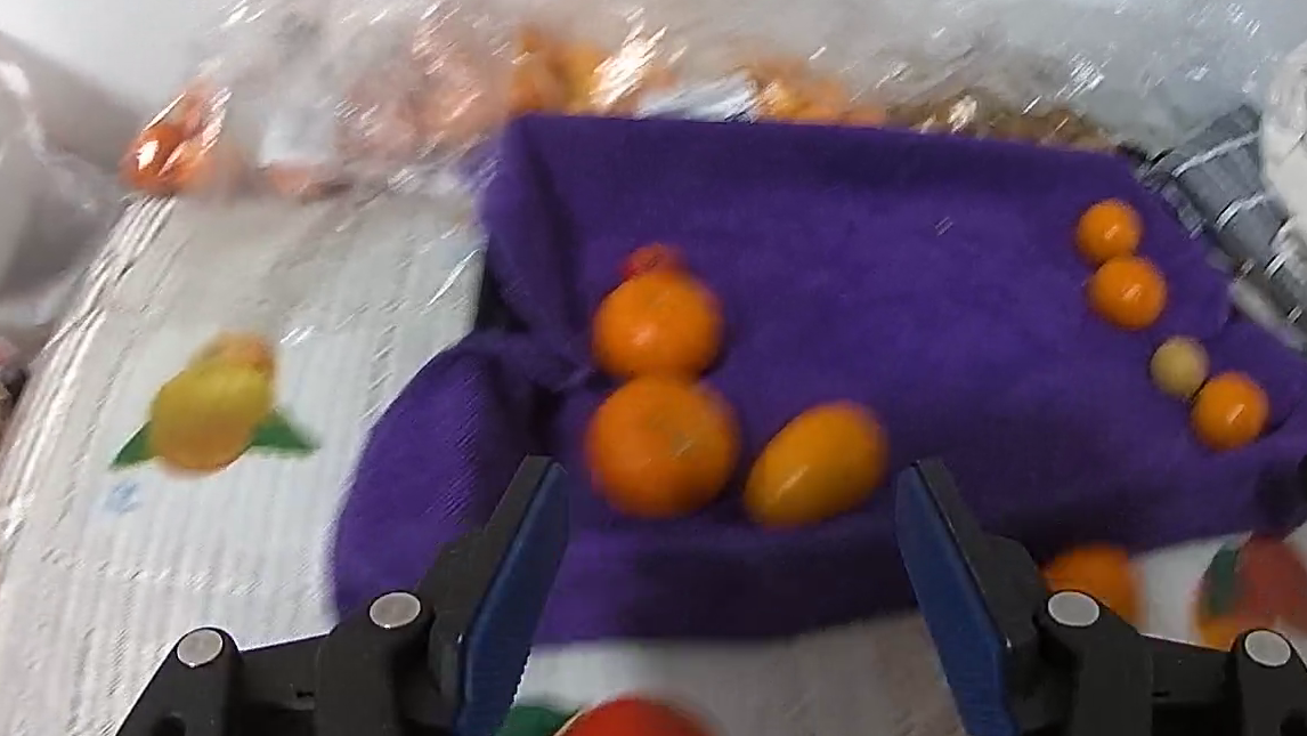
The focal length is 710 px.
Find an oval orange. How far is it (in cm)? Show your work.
Pixel: (817, 463)
Opposite edges: (744, 495), (884, 437)
Span in pixels = √((884 − 744)² + (495 − 437)²) = 152 px
Actual span ≈ 4.5 cm
Distance = focal length × actual span / span in pixels = 710 × 4.5 / 152 = 21.0 cm
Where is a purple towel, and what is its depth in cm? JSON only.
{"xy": [894, 290], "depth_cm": 29.1}
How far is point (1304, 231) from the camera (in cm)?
30.6
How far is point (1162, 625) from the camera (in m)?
0.19
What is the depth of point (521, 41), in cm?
31.2
